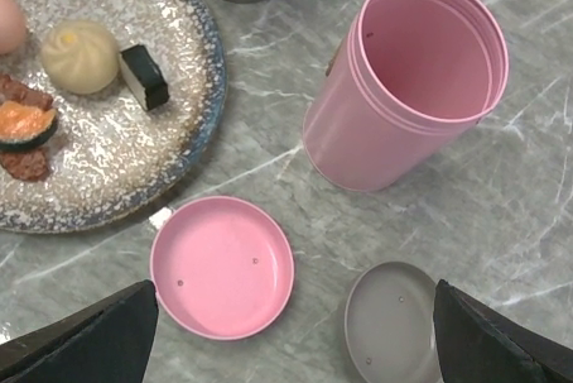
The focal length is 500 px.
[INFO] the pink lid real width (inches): 4.4
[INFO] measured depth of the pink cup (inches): 16.4
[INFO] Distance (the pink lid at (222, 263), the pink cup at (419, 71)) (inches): 9.0
